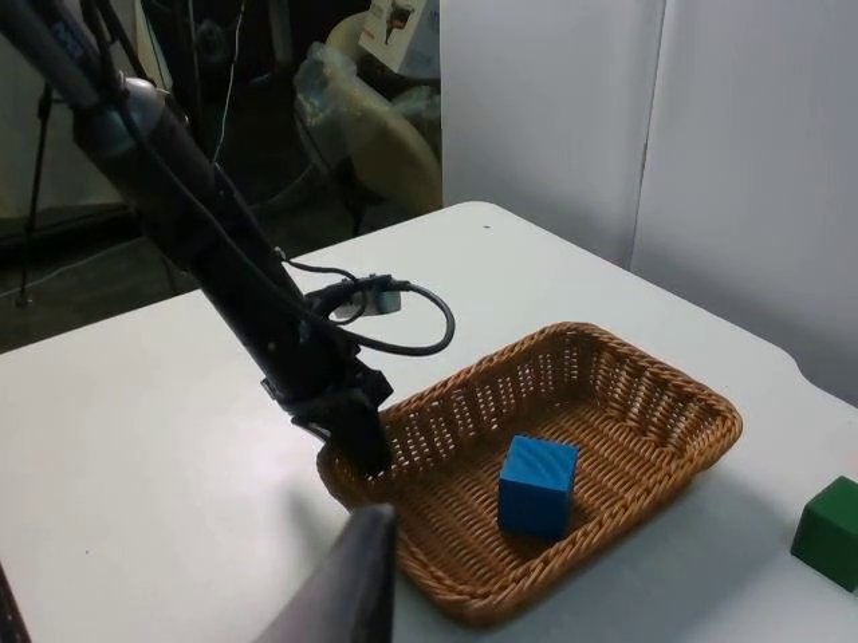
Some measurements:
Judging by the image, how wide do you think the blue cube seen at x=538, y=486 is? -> ~2.0 inches
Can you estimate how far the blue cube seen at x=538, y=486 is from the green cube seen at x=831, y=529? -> ~8.0 inches
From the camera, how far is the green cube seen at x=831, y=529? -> ~22.6 inches
